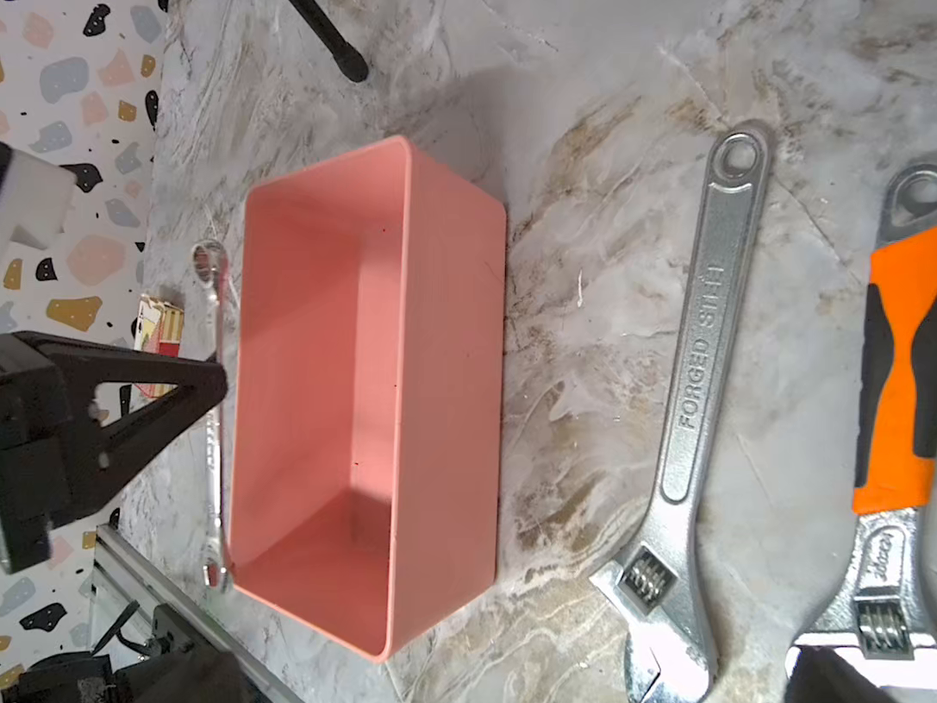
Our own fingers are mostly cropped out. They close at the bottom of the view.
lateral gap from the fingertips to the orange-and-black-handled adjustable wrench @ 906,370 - Right by 0.137 metres
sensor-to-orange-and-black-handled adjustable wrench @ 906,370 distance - 0.206 metres
